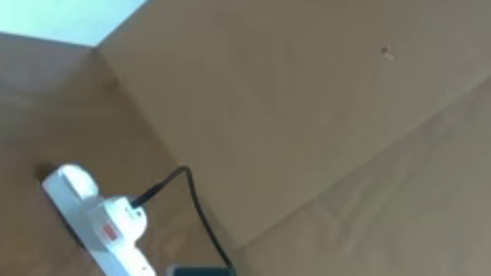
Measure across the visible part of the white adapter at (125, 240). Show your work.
True size ≈ 6.4 cm
Edges: (97, 261), (146, 225)
Apparent size = √((146 - 97)² + (261 - 225)²) = 61 px
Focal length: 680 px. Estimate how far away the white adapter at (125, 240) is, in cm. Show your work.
Depth = focal length × true size / apparent size = 680 × 6.4 / 61 = 71.3 cm
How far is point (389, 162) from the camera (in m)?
0.998
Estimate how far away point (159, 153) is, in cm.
109.8
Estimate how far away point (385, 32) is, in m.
0.976
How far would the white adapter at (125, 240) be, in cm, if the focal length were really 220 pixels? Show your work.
Depth = focal length × true size / apparent size = 220 × 6.4 / 61 = 23.1 cm
